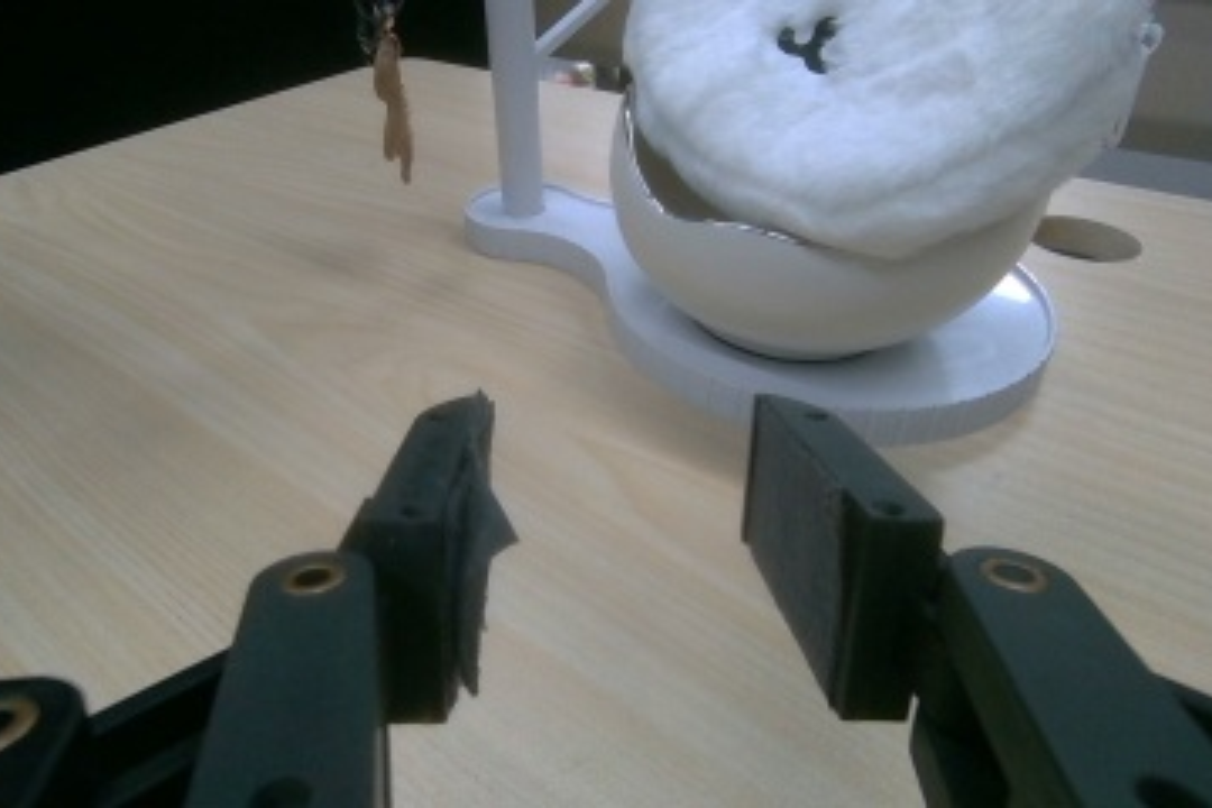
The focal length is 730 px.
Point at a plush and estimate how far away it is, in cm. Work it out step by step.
Position in the image: (870, 126)
Edges: (641, 129), (1119, 129)
Size in pixels = 1119 − 641 = 478 px
Real size ≈ 12.1 cm
Depth = focal length × real size ÷ size in pixels = 730 × 12.1 ÷ 478 = 18.5 cm
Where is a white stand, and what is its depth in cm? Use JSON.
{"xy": [940, 385], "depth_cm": 23.7}
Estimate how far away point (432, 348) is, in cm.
28.8
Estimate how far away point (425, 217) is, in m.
0.38
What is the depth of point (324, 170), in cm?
44.1
